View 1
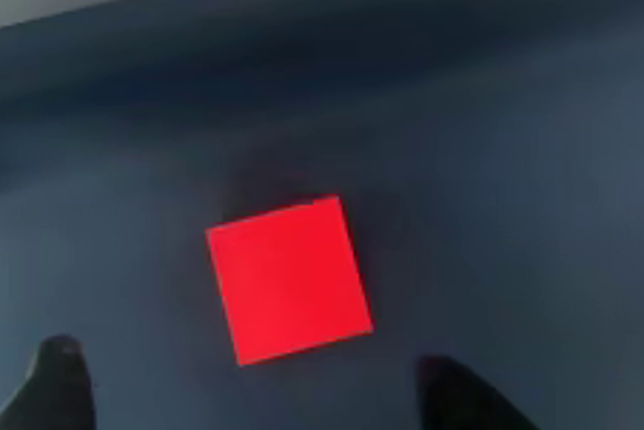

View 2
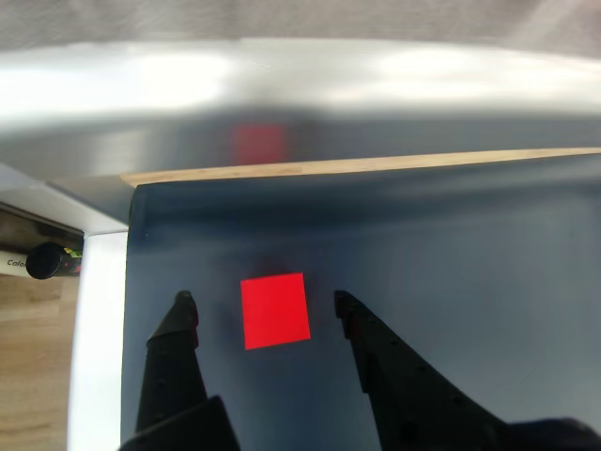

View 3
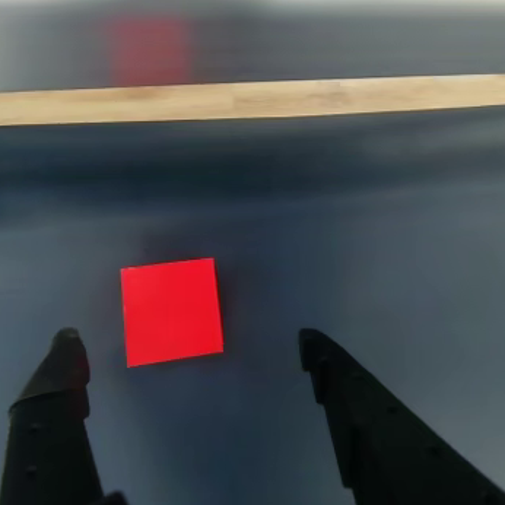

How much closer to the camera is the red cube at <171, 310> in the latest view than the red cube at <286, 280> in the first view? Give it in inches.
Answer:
1.5 inches
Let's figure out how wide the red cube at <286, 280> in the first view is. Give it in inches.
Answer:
1.2 inches
